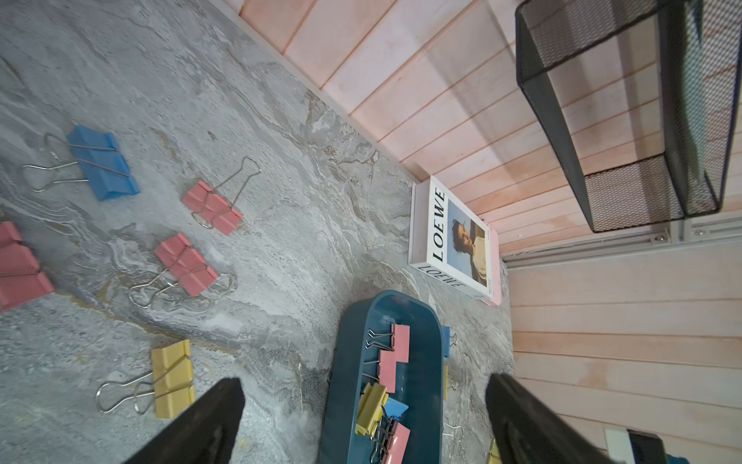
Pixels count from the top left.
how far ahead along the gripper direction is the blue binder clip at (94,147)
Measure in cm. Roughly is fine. 14 cm.
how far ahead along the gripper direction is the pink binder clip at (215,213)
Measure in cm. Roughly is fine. 17 cm.
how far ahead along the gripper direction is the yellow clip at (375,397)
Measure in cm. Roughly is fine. 14 cm.
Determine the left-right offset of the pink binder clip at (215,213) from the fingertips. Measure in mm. 144 mm to the left.
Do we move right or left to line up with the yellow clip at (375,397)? Right.
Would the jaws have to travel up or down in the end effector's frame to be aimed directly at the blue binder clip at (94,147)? Up.
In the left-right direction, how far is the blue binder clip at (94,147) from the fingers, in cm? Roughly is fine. 21 cm to the left.
